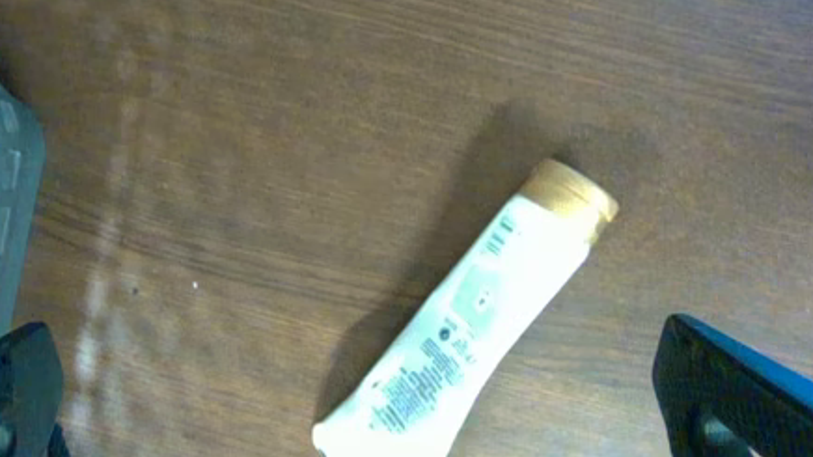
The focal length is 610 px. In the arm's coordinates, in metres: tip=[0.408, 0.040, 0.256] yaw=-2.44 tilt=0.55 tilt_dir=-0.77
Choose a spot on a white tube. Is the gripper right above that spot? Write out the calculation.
White tube: pixel (386, 435)
Spot straight below the gripper: (385, 240)
Error right in the image: about 0.001 m
Error up in the image: about -0.098 m
Image right, in the arm's axes = (cos(yaw), sin(yaw)) = (cos(-2.44), sin(-2.44)) = (-0.764, -0.645)
Image up, in the arm's axes = (-sin(yaw), cos(yaw)) = (0.645, -0.764)
Move = error right * image right + error up * image up = 0.001 * (-0.764, -0.645) + (-0.098) * (0.645, -0.764) = (-0.064, 0.074) m
New position = tip + move = (0.408, 0.040) + (-0.064, 0.074) = (0.344, 0.114) m
Length of the move = sqrt((-0.064)^2 + 0.074^2) = 0.098 m
Lined up (within 0.02 m)? 0.098 >= 0.02, so no
